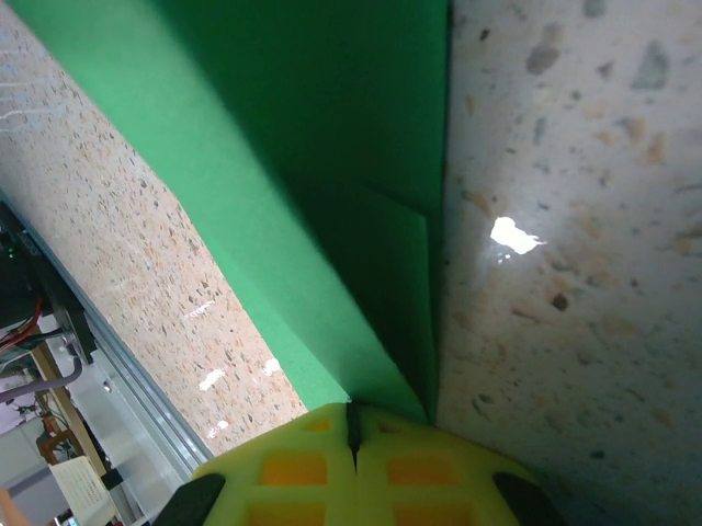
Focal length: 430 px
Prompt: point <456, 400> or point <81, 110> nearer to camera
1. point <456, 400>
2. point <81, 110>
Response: 1. point <456, 400>

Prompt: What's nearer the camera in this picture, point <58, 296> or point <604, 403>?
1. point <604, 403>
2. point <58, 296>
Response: 1. point <604, 403>

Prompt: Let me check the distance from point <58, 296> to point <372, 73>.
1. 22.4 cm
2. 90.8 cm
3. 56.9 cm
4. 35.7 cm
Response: 4. 35.7 cm

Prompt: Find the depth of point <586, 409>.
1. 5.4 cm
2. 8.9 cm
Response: 1. 5.4 cm

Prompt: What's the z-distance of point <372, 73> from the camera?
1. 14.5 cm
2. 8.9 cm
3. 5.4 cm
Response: 3. 5.4 cm

